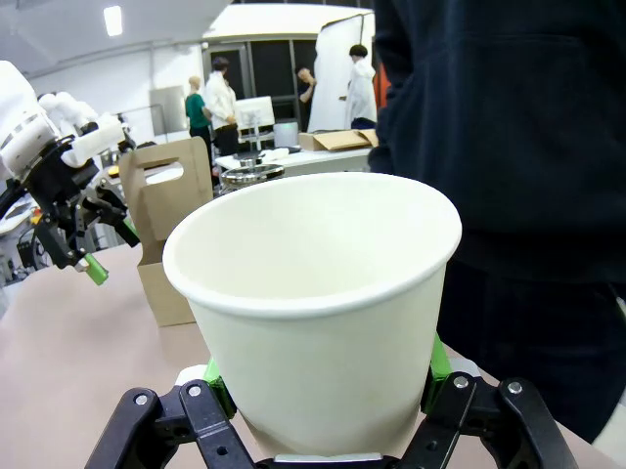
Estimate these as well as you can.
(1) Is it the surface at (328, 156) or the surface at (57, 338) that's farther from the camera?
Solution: The surface at (328, 156)
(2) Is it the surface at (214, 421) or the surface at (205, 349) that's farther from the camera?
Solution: The surface at (205, 349)
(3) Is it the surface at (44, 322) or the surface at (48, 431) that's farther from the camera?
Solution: The surface at (44, 322)
